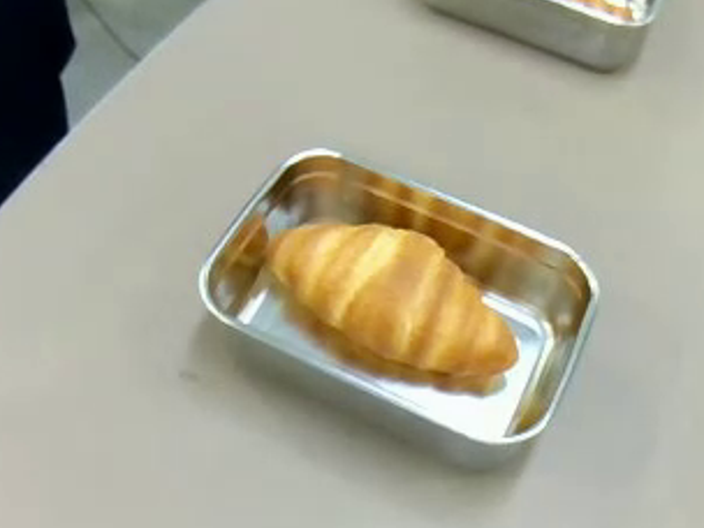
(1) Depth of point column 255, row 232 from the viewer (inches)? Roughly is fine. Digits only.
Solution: 18
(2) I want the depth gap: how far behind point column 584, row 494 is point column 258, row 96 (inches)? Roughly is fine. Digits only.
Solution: 6
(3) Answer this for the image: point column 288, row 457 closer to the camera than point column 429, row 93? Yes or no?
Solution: Yes.
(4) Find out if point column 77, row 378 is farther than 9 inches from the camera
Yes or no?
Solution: Yes.
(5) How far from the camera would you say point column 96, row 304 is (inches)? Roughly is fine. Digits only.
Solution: 18
